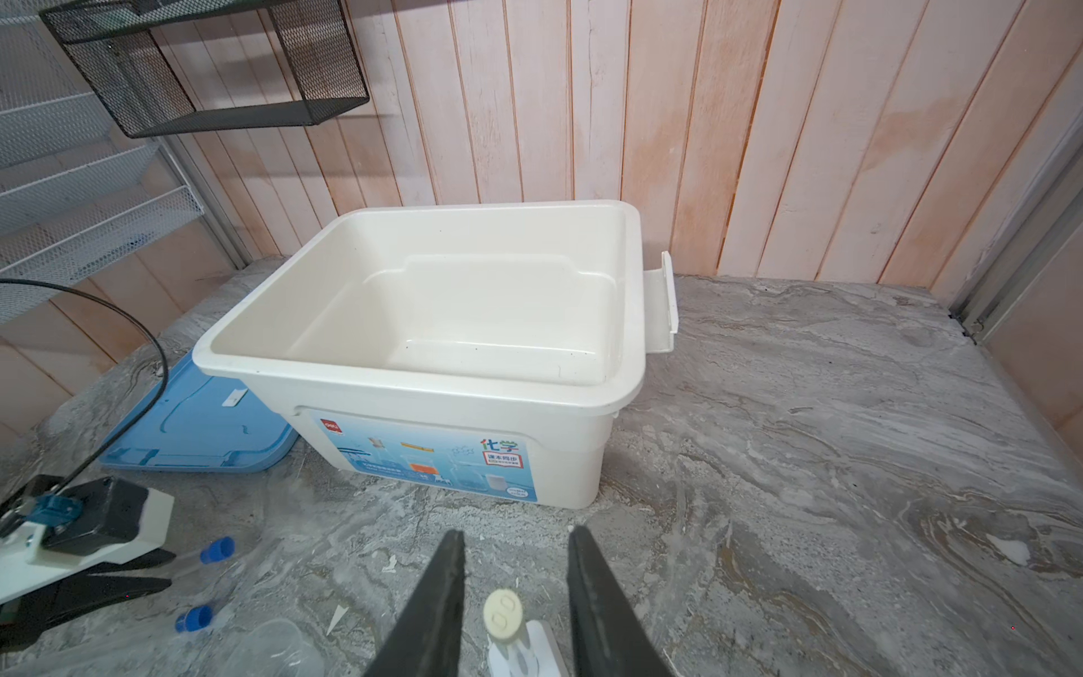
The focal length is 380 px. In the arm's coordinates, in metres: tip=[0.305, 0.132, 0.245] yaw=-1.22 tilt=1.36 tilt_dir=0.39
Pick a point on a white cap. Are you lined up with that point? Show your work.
White cap: at (502, 612)
Where the gripper would land if it went straight down: below the image
Gap right in the image ≈ -0.013 m
Gap up in the image ≈ 0.007 m
Image right, in the arm's axes = (cos(yaw), sin(yaw)) = (cos(-1.22), sin(-1.22)) = (0.344, -0.939)
Image up, in the arm's axes = (-sin(yaw), cos(yaw)) = (0.939, 0.344)
Move = gap right × image right + gap up × image up = -0.013 × (0.344, -0.939) + 0.007 × (0.939, 0.344) = (0.002, 0.015) m
Goal = tip + move = (0.305, 0.132) + (0.002, 0.015) = (0.307, 0.147) m
Distance to move = √(0.002² + 0.015²) = 0.015 m
Lined up (within 0.02 m)? 0.015 < 0.02, so yes
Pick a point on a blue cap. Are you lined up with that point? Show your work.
Blue cap: at (220, 551)
Where the gripper would land if it went straight down: below the image
Gap right in the image ≈ -0.291 m
Gap up in the image ≈ 0.104 m
Image right, in the arm's axes = (cos(yaw), sin(yaw)) = (cos(-1.22), sin(-1.22)) = (0.344, -0.939)
Image up, in the arm's axes = (-sin(yaw), cos(yaw)) = (0.939, 0.344)
Move = gap right × image right + gap up × image up = -0.291 × (0.344, -0.939) + 0.104 × (0.939, 0.344) = (-0.002, 0.309) m
Goal = tip + move = (0.305, 0.132) + (-0.002, 0.309) = (0.303, 0.441) m
Distance to move = √((-0.002)² + 0.309²) = 0.309 m
Lined up (within 0.02 m)? 0.309 ≥ 0.02, so no
